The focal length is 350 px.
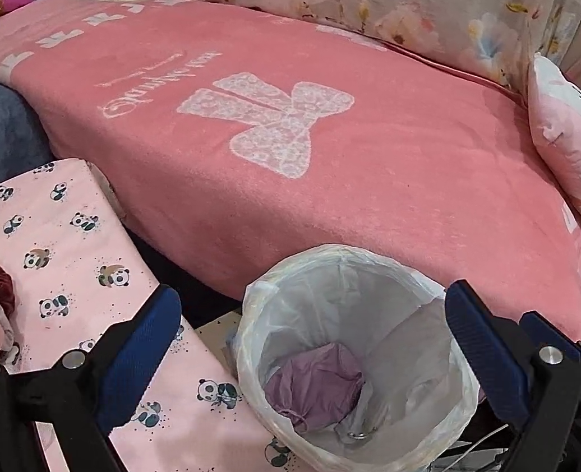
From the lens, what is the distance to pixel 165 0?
81.9 centimetres

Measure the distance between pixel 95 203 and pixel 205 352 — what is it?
228mm

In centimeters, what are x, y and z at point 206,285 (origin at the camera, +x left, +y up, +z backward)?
(14.1, -8.5, -56.8)

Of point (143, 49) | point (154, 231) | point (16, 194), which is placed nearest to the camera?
point (16, 194)

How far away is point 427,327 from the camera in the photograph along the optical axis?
381 millimetres

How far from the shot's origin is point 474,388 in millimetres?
285

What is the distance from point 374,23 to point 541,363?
944mm

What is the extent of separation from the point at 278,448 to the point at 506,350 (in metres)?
0.239

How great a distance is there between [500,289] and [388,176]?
0.210 metres

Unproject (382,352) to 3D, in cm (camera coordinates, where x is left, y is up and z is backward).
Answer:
(-12.8, -17.0, -46.3)

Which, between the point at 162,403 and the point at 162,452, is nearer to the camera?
the point at 162,452

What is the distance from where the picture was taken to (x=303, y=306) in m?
0.428

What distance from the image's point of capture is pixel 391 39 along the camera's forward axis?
0.795 m

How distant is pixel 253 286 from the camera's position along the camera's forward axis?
0.335m

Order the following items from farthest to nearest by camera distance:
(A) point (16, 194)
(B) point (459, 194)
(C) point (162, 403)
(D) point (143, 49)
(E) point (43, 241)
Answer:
(D) point (143, 49)
(B) point (459, 194)
(A) point (16, 194)
(E) point (43, 241)
(C) point (162, 403)

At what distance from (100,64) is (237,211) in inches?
16.09

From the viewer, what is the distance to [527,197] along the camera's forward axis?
1.567 feet

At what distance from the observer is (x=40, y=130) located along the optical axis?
0.579 meters

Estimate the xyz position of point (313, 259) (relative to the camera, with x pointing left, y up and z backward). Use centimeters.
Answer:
(-2.5, -2.6, -37.1)

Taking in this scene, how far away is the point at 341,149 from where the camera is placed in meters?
0.464

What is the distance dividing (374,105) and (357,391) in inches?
18.72

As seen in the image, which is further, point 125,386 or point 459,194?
point 459,194

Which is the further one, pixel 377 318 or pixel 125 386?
pixel 377 318
